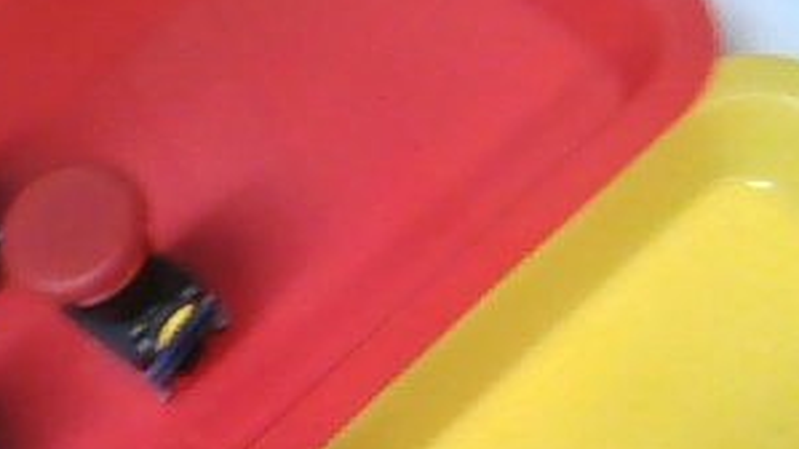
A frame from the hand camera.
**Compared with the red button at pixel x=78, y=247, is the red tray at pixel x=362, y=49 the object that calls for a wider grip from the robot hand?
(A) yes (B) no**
(A) yes

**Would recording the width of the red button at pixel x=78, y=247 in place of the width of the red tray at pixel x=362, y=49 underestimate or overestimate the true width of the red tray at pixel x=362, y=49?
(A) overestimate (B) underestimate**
(B) underestimate

